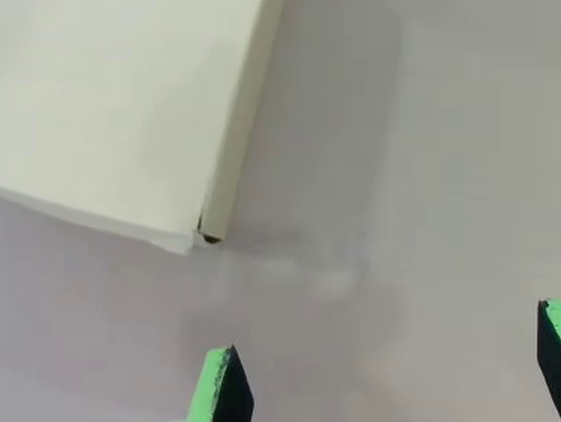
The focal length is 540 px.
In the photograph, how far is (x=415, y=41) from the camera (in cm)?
44.3

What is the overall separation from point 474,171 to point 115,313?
1.048 feet

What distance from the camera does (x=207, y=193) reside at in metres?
0.308

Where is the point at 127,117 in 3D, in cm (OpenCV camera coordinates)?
(-9.1, -5.4, 31.0)

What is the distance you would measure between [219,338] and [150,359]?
6.0cm

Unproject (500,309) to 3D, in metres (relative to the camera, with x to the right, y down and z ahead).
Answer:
(0.181, 0.084, 0.420)

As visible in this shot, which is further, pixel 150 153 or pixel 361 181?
pixel 361 181

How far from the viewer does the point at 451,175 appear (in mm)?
431

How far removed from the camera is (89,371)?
0.418m

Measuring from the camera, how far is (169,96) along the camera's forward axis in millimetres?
312

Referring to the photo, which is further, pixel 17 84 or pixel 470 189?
pixel 470 189

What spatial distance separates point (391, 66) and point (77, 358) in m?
0.360

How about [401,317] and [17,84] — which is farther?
[401,317]

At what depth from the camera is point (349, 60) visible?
1.447 feet

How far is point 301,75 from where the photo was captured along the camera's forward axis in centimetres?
44.0

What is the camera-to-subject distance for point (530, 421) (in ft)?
1.344

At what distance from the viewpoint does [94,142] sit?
30.8 centimetres

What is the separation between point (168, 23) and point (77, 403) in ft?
1.014

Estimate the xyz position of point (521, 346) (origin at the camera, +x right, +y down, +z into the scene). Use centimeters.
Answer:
(20.1, 11.8, 41.6)

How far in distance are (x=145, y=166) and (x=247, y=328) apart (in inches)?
6.75

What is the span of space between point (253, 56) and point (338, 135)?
0.382ft
